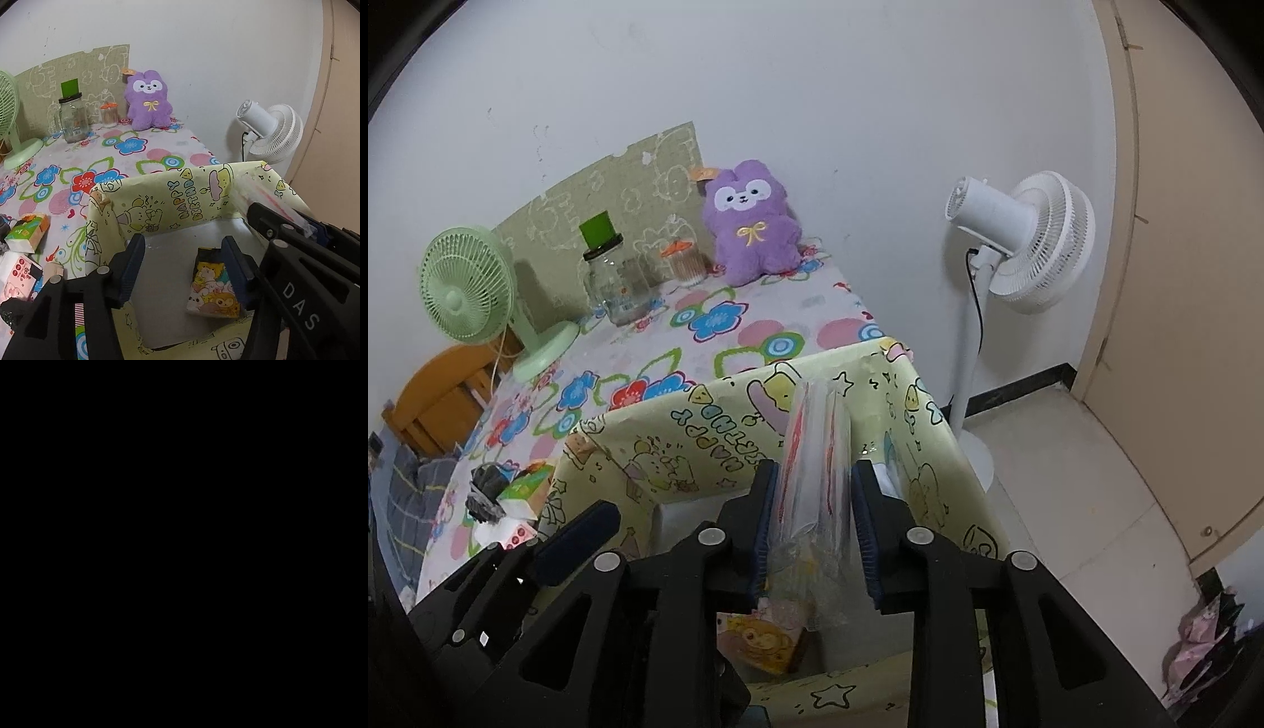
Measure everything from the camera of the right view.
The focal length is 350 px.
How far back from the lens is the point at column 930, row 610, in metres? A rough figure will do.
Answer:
It's roughly 0.05 m from the lens.
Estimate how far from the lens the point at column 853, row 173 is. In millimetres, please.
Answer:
It's roughly 557 mm from the lens.
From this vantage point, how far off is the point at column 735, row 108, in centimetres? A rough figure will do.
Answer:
The camera is 44 cm from the point at column 735, row 108.
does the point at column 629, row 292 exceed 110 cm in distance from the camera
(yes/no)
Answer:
no
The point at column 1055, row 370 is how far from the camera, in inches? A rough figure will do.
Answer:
Looks like 42 in.
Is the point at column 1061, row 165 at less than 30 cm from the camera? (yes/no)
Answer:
no
